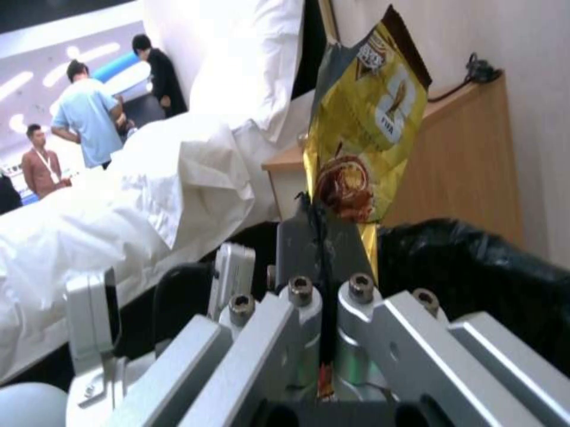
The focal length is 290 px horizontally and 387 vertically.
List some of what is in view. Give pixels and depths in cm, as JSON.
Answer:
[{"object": "gold snack wrapper", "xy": [364, 142], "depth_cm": 13.8}]

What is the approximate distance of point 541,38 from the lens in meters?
0.50

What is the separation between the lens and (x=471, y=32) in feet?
1.95

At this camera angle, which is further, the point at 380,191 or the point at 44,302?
the point at 44,302

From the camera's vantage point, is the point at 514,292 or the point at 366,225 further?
the point at 514,292

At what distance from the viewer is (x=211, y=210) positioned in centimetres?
67.3

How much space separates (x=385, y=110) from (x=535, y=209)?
668 millimetres

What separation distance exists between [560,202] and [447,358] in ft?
2.31

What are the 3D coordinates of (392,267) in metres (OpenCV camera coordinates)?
(0.105, 0.039, 0.284)

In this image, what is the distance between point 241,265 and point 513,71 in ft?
2.03

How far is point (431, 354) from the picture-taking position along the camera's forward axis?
6.6cm

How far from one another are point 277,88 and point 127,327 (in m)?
0.63

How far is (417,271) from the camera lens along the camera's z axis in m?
0.27

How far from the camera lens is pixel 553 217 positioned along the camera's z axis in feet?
1.90

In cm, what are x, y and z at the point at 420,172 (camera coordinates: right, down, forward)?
(20.4, -4.9, 43.8)

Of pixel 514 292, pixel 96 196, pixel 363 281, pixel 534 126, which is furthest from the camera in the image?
pixel 96 196

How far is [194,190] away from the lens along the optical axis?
0.63 meters

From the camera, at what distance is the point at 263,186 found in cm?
78.8
